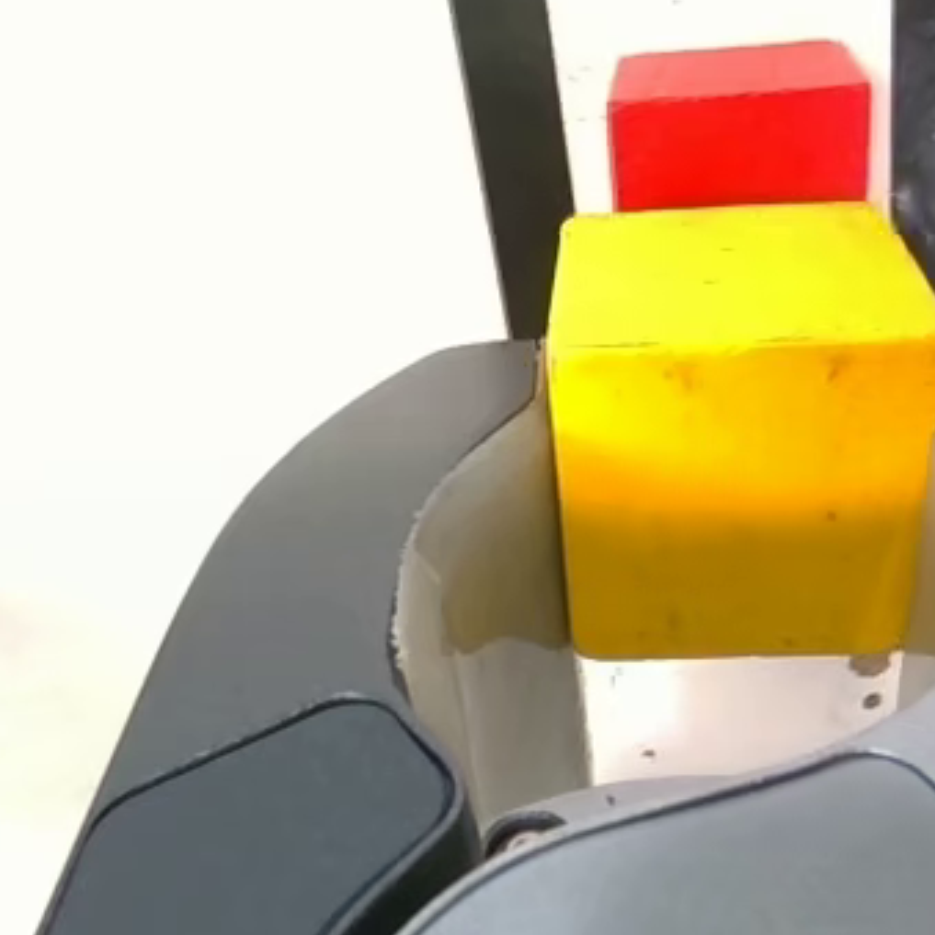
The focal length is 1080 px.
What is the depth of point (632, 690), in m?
0.278
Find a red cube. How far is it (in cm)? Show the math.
Position in the image: (735, 125)
Opposite edges: (611, 132), (867, 119)
Size in pixels = √((867 - 611)² + (132 - 119)²) = 256 px
Real size ≈ 3.9 cm
Distance from the camera = focal length × real size / size in pixels = 1080 × 3.9 / 256 = 16.5 cm
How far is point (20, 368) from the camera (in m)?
0.245
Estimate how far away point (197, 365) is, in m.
0.241
